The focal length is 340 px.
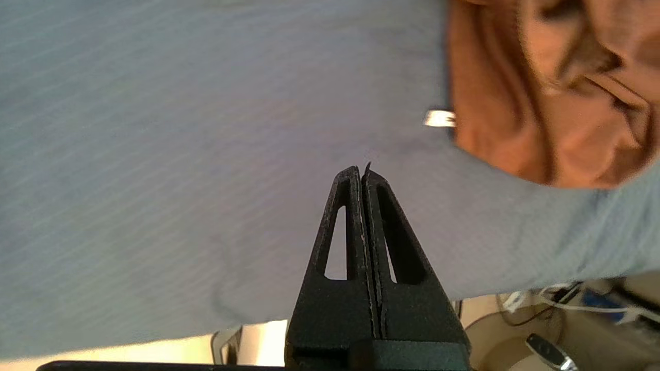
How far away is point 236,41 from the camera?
0.195 m

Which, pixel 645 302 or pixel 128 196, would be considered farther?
pixel 645 302

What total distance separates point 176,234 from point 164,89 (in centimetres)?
8.8

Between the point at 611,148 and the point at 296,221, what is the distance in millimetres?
234

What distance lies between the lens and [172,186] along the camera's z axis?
20.2 cm

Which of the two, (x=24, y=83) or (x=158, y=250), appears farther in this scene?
(x=158, y=250)

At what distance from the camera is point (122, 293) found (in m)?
0.216

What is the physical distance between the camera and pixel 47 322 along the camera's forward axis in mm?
212

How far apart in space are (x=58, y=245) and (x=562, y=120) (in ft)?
1.076

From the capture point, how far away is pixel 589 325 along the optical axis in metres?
1.134

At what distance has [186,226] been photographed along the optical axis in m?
0.212

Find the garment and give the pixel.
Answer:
(541,93)

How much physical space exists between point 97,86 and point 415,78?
198 mm

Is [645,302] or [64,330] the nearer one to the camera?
[64,330]

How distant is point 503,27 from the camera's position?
22.1 centimetres

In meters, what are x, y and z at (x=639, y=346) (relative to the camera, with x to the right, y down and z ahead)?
(0.941, 0.480, 1.014)

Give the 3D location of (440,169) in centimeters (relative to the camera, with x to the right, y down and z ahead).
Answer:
(8.8, -1.6, 26.8)

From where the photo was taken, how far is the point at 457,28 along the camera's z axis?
0.237 meters
